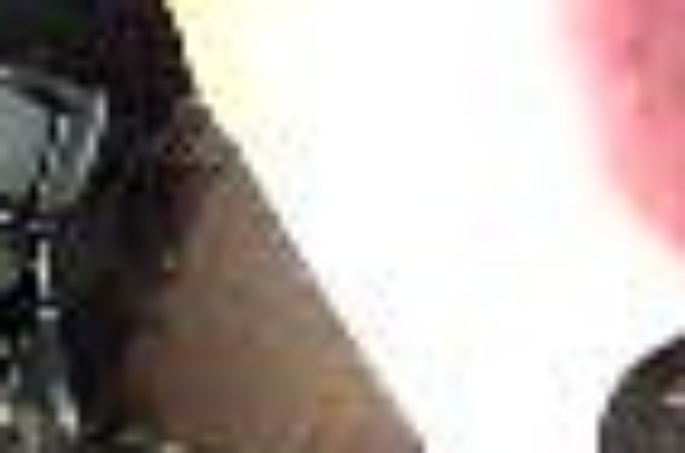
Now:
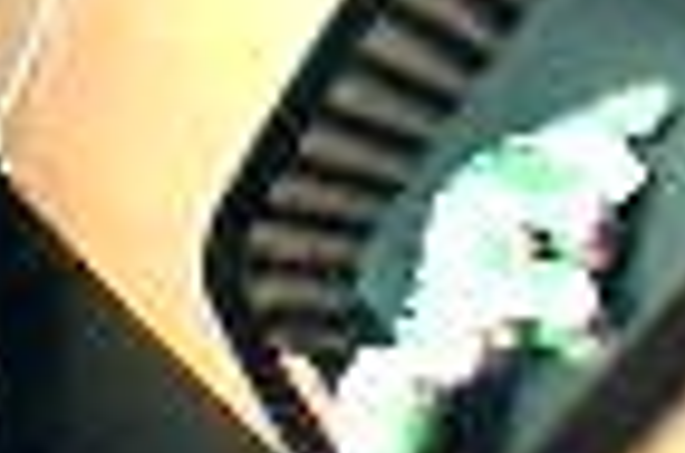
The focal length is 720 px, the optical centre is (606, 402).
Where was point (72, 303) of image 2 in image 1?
[201, 201]
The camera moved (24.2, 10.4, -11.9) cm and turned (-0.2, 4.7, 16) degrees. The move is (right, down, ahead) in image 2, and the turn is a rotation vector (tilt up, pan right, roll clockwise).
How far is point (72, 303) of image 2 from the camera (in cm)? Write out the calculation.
In image 1: (201, 201)
Lens distortion: too large to triangulate
Depth by eye: about 261.0 cm
